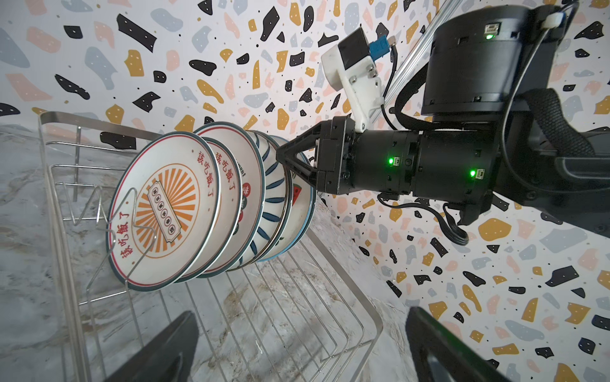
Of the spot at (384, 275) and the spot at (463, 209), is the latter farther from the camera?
no
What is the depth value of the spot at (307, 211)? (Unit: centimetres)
32.9
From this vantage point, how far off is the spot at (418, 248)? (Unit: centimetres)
69.0
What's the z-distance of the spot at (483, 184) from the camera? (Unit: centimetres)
16.0
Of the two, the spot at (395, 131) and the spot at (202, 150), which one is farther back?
spot at (202, 150)
